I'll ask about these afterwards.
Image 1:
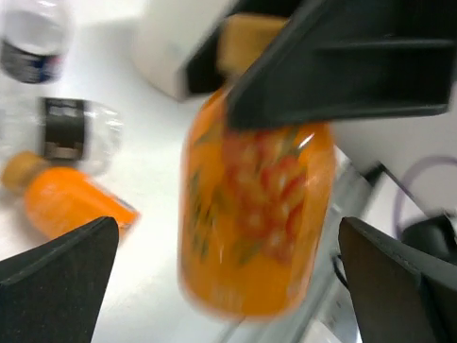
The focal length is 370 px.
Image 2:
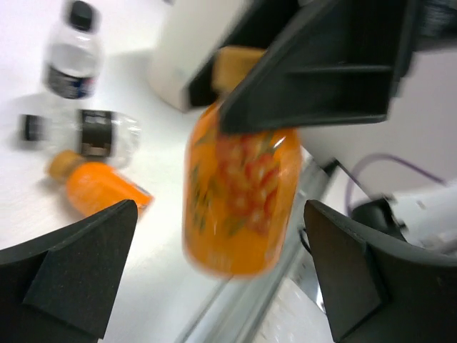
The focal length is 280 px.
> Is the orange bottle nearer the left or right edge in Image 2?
left
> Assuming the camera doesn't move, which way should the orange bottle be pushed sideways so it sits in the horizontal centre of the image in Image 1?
right
